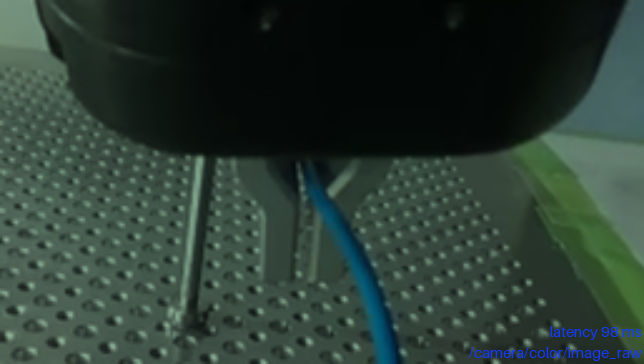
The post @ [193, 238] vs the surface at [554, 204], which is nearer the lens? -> the post @ [193, 238]
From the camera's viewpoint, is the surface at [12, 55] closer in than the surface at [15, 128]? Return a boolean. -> false
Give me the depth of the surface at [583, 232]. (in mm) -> 528 mm
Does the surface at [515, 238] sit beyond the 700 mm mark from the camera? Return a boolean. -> false
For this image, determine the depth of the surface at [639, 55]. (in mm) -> 970 mm
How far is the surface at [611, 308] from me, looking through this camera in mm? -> 436 mm
